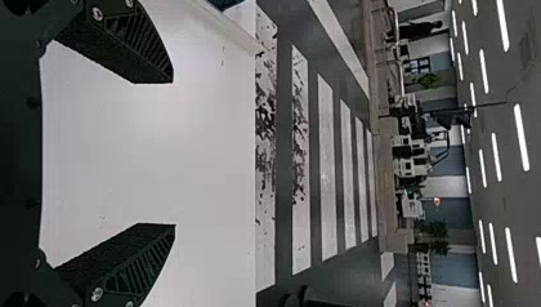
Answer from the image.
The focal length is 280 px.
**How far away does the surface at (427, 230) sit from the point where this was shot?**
The surface at (427, 230) sits about 1248.7 centimetres away.

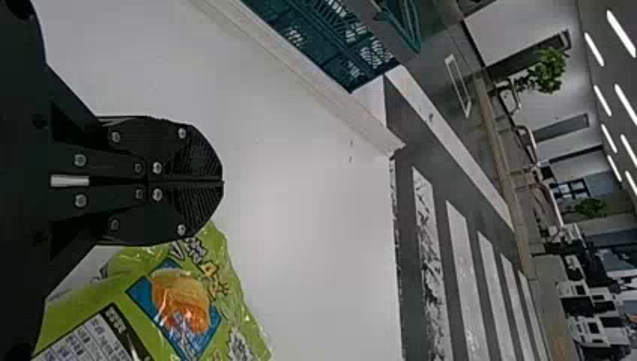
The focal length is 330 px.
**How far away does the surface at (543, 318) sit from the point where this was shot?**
The surface at (543, 318) sits about 536.1 centimetres away.

